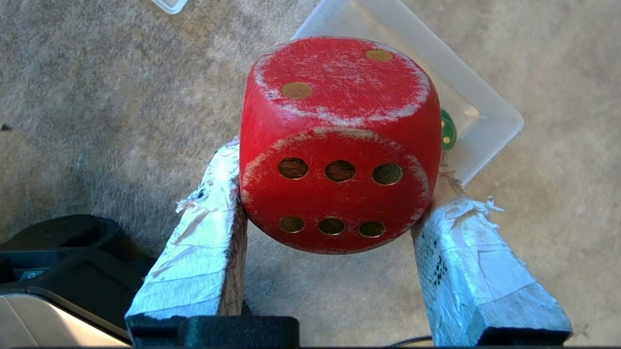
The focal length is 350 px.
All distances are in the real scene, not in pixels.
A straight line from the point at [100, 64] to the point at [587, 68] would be 636 mm long.
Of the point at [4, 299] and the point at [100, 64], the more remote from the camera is the point at [100, 64].
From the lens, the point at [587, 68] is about 465 mm away.
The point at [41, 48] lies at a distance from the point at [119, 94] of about 113 mm.
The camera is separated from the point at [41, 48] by 443 mm.
